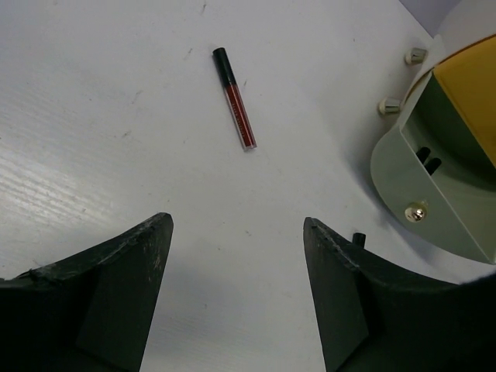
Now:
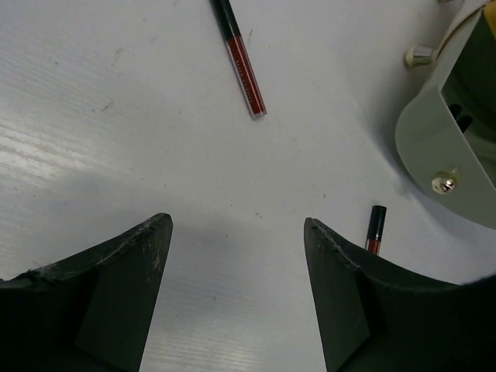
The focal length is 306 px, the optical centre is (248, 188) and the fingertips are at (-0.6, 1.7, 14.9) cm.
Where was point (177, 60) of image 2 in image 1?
[184, 101]
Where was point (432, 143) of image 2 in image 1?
[401, 176]
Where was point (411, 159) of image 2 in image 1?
[385, 191]
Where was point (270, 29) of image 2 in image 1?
[261, 80]
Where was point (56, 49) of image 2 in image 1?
[92, 89]
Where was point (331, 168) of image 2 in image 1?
[314, 197]
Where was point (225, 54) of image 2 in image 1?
[223, 98]
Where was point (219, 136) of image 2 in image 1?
[216, 163]
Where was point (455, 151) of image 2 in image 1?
[420, 183]
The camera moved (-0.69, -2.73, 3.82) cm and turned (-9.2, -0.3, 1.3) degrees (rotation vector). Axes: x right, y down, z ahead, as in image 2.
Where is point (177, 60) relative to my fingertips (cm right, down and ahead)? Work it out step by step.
Same point in image 1: (184, 101)
Lens distortion: small
Without the rotation = (184, 101) rotated by (9.2, 0.3, -1.3) degrees = (179, 47)
Shift in y = 47 - 60 = -13 px
Pixels from centre = 47 - 188 = -141 px
Depth = (focal length * move down - pixels from centre * move ahead) / shift = (306 * (-2.73) - (-141) * 3.82) / (-13) = (-835.38 - (-538.62)) / (-13) = -296.76 / (-13) = 22.8 cm
Right of the camera ≈ -5.3 cm
Down from the camera ≈ -9.7 cm
Offset = (right, down, depth) - fingertips = (-5.3, -9.7, 22.8) - (-0.6, 1.7, 14.9) = (-4.7, -11.4, 7.9) cm
Between the fingers? no
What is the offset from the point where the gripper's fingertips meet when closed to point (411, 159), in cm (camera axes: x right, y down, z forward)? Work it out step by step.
Same point in image 1: (385, 191)
Lens distortion: small
Without the rotation = (385, 191) rotated by (9.2, 0.3, -1.3) degrees = (388, 138)
Shift in x = 388 - 411 = -23 px
Pixels from centre = 388 - 248 = 140 px
Depth = (focal length * move right - pixels from centre * move ahead) / shift = (306 * (-0.69) - 140 * 3.82) / (-23) = (-211.14 - 534.8) / (-23) = -745.94 / (-23) = 32.4 cm
Right of the camera ≈ 17.5 cm
Down from the camera ≈ -3.2 cm
Offset = (right, down, depth) - fingertips = (17.5, -3.2, 32.4) - (-0.6, 1.7, 14.9) = (18.1, -4.9, 17.5) cm
Between the fingers? no
